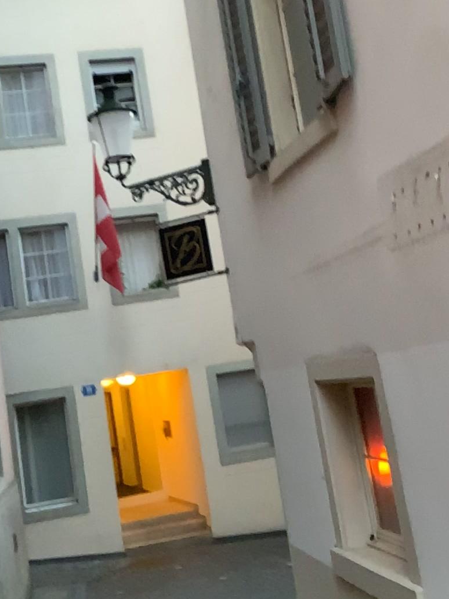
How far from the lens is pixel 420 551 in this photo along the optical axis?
4.76m

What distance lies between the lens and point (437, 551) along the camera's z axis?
4.58 meters

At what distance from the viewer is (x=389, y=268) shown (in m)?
4.55

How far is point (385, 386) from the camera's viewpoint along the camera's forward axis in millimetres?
4912

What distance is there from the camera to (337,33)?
472 centimetres

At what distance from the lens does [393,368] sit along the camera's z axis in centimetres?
473

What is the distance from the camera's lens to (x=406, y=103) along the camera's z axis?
4114 mm
